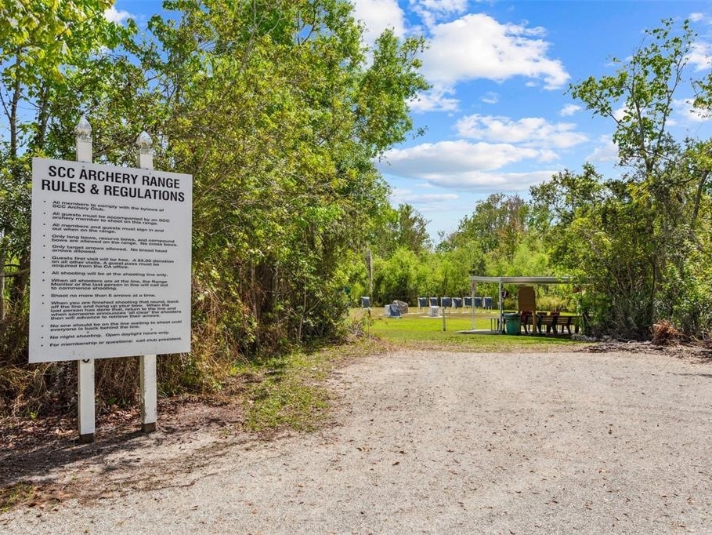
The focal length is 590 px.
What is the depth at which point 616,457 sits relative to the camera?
5369 mm

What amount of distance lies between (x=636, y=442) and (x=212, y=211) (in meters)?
5.52

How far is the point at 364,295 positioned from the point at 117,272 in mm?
24729

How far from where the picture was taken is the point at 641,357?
1230cm

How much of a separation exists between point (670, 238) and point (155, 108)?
546 inches

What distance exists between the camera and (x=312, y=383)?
28.7 ft

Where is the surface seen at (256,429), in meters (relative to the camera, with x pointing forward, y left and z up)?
(6.30, 1.06, -1.73)

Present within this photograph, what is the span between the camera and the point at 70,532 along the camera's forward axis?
374 cm

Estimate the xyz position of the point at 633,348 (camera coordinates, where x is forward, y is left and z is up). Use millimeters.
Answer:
(13739, -6465, -1890)

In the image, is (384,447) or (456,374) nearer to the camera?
(384,447)

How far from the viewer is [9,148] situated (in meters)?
7.17

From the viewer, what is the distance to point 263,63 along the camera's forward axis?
8109mm

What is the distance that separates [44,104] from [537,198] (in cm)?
3573

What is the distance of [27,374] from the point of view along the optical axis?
21.3 ft

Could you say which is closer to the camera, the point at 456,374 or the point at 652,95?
the point at 456,374

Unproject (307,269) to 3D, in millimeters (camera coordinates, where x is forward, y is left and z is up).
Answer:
(12117, 999, -40)

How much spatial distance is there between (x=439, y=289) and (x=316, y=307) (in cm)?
2949

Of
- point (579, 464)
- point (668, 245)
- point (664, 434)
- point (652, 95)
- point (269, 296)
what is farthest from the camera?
point (652, 95)

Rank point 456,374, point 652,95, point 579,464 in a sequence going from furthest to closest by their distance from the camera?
point 652,95 → point 456,374 → point 579,464

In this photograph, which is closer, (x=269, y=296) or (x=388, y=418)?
(x=388, y=418)

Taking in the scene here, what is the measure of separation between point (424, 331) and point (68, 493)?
1604 cm

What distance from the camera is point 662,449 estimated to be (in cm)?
565

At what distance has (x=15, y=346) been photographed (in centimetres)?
647
